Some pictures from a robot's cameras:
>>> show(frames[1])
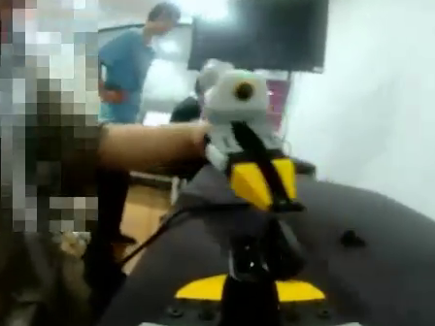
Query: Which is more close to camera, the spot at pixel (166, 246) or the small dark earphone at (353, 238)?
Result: The spot at pixel (166, 246).
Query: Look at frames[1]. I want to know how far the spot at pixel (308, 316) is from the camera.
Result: 2.3 inches.
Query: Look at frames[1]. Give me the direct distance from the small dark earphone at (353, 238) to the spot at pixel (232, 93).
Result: 9.4 inches.
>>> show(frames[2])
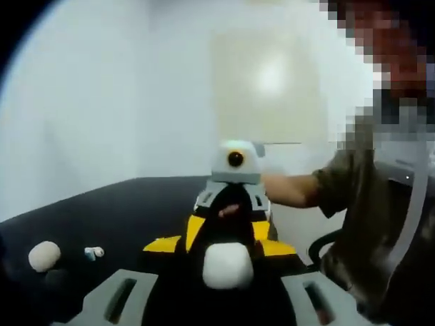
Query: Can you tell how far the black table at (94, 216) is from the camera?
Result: 9.7 inches.
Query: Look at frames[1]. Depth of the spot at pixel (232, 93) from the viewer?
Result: 9.1 inches.
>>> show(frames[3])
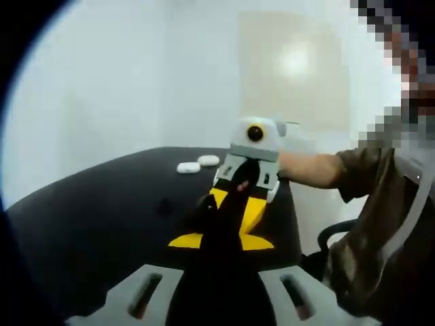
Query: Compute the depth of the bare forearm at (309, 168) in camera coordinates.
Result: 10.7 inches.
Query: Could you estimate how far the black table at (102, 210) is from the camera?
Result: 6.5 inches.
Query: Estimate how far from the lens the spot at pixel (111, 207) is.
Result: 7.0 inches.
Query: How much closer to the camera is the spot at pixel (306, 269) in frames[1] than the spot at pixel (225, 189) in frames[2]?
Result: 3.2 inches.
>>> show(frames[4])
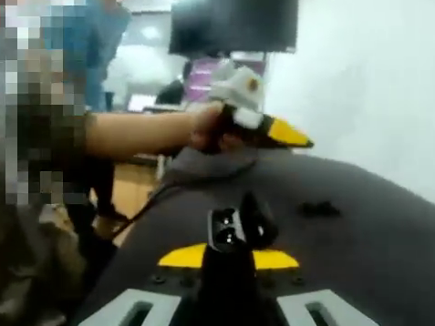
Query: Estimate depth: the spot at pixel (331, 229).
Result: 7.3 inches.
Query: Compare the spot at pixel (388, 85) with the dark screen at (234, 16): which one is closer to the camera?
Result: The spot at pixel (388, 85).
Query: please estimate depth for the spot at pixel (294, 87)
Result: 50.6 inches.
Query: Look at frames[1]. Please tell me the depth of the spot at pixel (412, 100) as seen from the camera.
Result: 18.9 inches.
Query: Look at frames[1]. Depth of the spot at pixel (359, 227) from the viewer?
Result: 10.1 inches.
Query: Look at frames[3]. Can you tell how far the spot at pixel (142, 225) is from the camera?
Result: 6.0 inches.
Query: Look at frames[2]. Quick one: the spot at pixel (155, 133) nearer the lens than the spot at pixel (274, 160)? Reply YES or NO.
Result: NO.
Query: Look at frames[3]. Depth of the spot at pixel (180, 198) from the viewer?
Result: 9.0 inches.
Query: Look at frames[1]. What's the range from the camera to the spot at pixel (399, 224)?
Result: 11.2 inches.
